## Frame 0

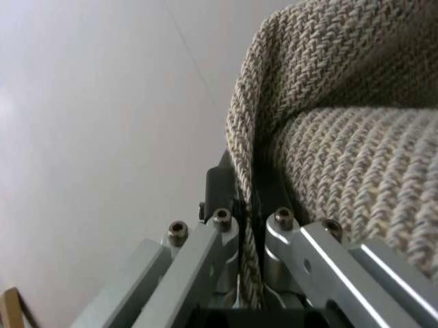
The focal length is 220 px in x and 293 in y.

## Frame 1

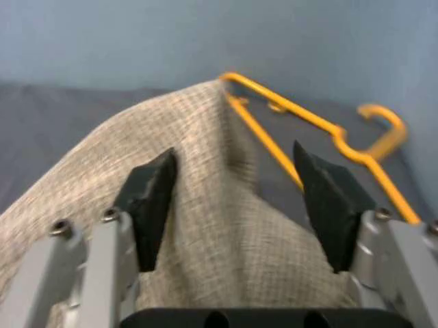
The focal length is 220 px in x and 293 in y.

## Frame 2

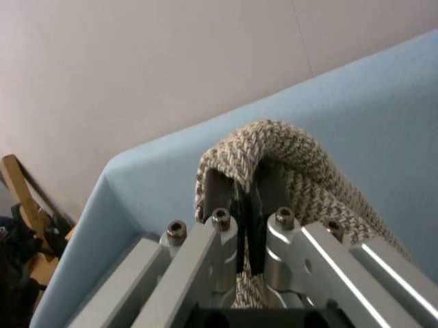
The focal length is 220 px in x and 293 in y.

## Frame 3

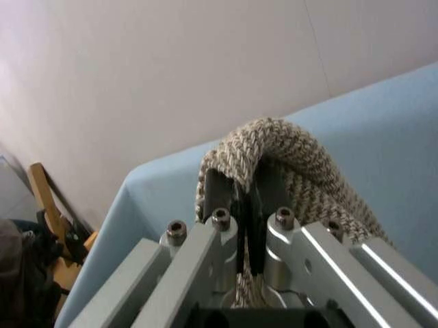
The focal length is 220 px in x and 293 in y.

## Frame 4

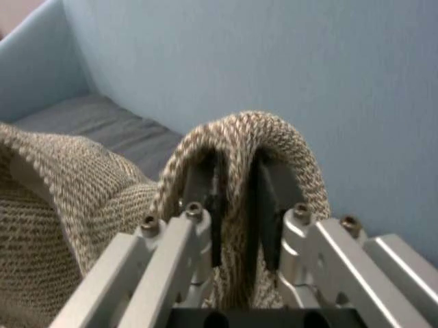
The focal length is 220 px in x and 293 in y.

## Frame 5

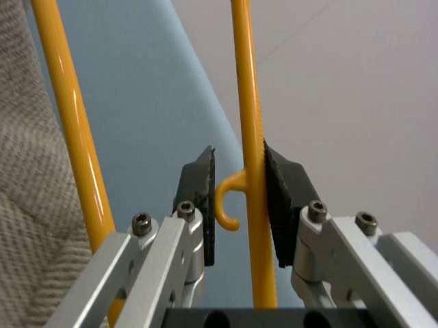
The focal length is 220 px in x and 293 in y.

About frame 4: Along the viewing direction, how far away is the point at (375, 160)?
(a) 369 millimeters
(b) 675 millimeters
a
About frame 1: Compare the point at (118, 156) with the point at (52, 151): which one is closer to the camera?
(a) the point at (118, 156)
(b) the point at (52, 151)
a
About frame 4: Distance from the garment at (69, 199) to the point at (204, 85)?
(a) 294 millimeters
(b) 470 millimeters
b
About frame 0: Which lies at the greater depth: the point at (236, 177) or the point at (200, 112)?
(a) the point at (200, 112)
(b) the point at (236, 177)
a
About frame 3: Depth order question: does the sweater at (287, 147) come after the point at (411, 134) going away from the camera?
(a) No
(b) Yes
a
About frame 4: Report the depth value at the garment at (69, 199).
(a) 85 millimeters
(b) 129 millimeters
b
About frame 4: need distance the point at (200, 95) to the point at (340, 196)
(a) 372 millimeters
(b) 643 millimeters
a
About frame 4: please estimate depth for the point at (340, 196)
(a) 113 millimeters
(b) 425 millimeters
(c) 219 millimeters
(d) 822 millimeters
b
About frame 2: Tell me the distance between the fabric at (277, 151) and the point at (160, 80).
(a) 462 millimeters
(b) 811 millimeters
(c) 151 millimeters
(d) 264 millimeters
b
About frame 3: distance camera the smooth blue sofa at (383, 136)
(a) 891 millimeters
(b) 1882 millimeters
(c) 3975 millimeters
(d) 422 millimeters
d
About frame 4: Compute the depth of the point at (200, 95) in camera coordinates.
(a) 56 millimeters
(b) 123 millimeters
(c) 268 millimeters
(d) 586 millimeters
d
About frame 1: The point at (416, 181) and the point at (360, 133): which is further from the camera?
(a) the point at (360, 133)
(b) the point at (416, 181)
a
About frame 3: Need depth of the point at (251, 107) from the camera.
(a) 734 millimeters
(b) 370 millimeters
a
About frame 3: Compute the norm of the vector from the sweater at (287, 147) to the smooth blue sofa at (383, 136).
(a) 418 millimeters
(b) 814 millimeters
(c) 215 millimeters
a
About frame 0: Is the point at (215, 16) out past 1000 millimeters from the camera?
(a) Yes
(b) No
b
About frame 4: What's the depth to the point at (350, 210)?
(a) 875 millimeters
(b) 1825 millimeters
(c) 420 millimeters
c
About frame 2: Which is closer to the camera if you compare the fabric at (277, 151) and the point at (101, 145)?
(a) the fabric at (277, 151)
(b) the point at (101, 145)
a
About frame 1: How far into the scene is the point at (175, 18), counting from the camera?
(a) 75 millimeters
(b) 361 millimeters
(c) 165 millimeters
b
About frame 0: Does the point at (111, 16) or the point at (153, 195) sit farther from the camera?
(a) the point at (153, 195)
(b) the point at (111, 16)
a
